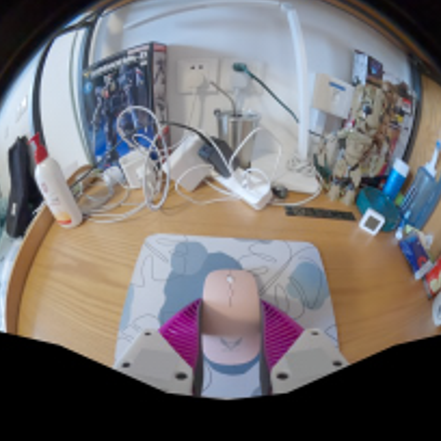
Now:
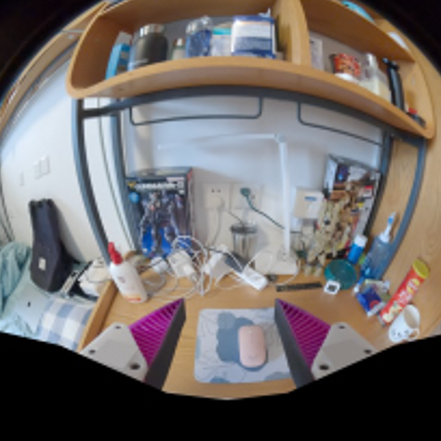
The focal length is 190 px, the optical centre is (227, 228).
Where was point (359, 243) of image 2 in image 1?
[401, 170]
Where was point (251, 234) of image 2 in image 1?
[247, 117]
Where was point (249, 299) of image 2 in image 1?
[238, 223]
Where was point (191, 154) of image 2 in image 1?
[167, 32]
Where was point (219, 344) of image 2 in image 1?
[166, 305]
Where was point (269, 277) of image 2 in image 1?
[274, 191]
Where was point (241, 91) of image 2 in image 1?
out of view
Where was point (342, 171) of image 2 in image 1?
[375, 66]
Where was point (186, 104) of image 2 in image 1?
out of view
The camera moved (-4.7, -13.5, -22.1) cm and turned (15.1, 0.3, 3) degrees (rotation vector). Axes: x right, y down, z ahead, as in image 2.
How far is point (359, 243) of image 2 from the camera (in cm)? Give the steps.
Same point in image 1: (401, 170)
Lens distortion: too large to triangulate
Estimated depth ≈ 53.5 cm
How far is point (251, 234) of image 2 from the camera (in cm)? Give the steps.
Same point in image 1: (247, 117)
Lens distortion: too large to triangulate
Estimated depth ≈ 56.5 cm
